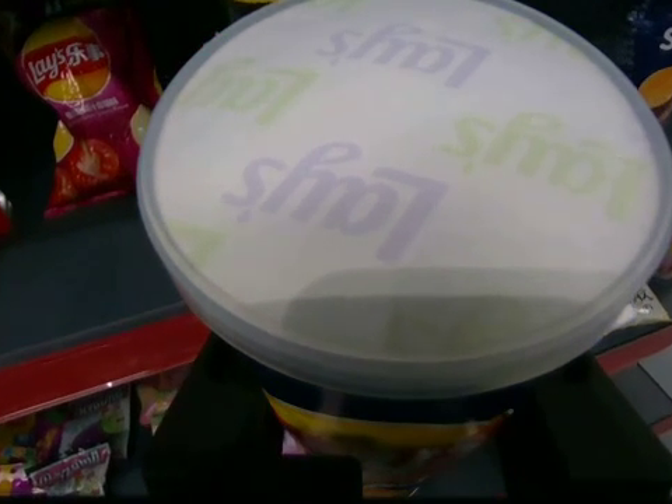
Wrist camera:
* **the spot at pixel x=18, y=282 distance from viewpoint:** 15.2 in.
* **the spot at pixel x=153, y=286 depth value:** 14.2 in.
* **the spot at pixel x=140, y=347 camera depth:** 13.0 in.
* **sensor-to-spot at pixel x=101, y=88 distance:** 16.4 in.
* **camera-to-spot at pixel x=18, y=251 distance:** 16.5 in.
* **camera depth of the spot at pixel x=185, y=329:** 13.2 in.
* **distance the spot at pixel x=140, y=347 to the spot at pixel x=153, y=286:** 2.1 in.
